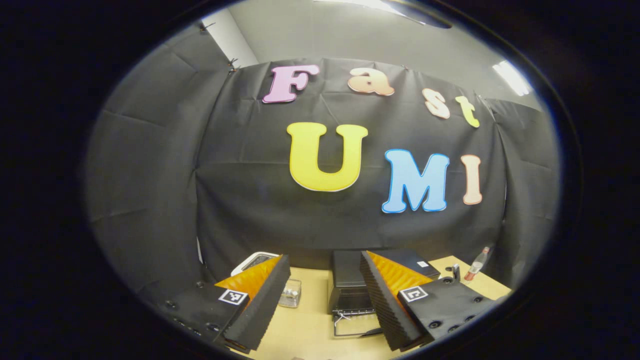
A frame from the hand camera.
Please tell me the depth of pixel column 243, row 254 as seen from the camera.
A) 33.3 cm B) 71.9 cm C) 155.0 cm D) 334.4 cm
B
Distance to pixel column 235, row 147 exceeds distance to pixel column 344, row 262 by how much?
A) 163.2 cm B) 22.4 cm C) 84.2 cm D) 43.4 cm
B
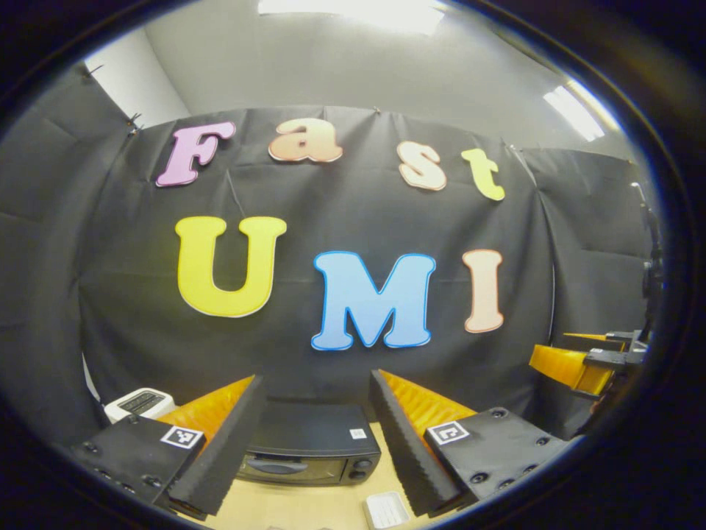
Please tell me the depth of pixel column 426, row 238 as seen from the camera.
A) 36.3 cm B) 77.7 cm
B
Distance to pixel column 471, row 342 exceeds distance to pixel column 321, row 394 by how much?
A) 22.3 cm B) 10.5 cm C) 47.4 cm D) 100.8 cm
B
